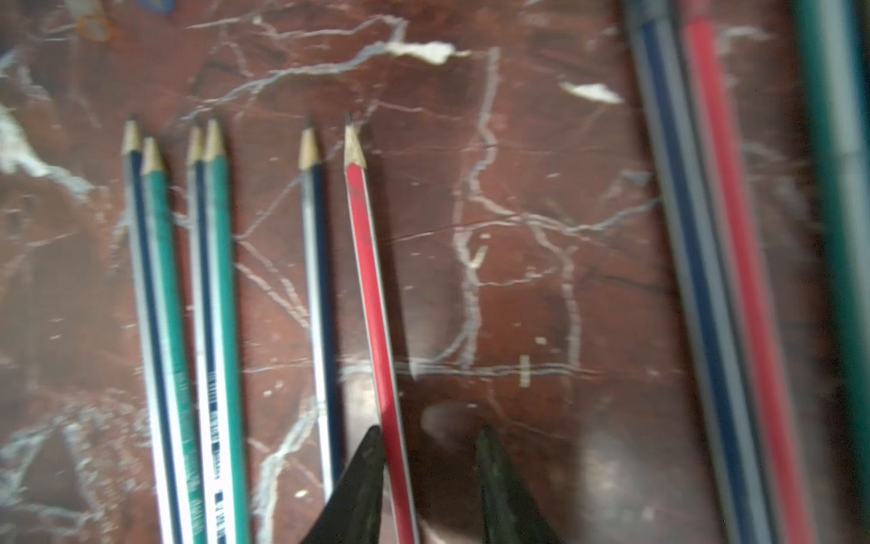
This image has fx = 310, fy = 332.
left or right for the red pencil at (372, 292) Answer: Left
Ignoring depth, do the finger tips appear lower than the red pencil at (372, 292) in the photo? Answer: Yes
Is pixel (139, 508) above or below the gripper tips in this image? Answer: Below
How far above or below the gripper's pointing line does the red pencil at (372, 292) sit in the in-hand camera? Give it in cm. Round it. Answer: Up 4cm
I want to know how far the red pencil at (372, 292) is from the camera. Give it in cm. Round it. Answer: 10cm
